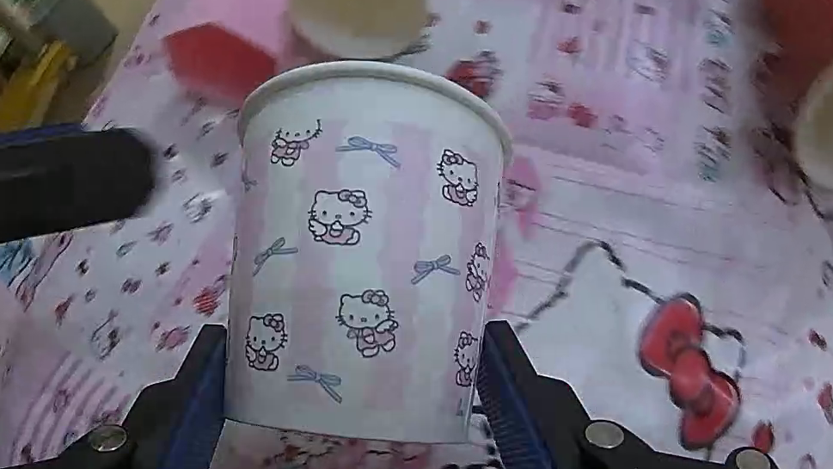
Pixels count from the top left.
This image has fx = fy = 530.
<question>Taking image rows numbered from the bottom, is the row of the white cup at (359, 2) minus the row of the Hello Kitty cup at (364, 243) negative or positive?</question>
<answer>positive</answer>
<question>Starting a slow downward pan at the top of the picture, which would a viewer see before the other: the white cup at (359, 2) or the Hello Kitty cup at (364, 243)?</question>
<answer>the white cup</answer>
